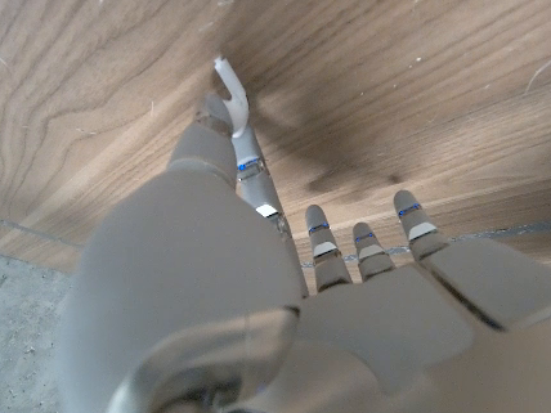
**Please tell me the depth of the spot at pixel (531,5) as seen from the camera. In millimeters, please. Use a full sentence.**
The spot at pixel (531,5) is at a depth of 102 millimeters.

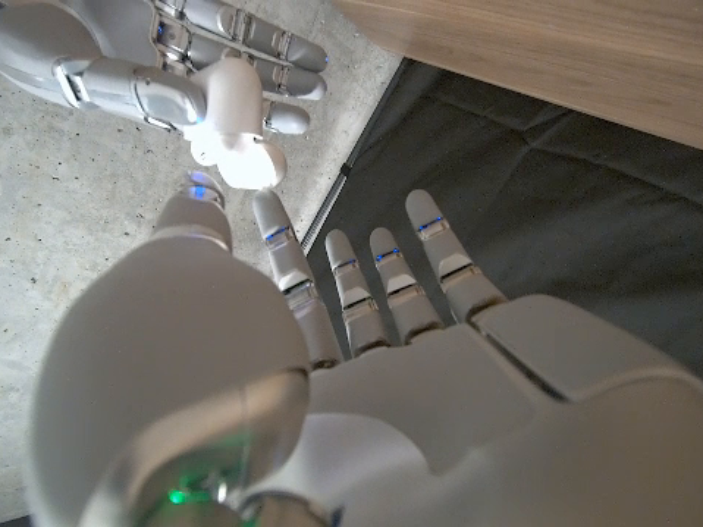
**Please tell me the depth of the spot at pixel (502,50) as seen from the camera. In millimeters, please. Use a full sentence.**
The spot at pixel (502,50) is at a depth of 461 millimeters.

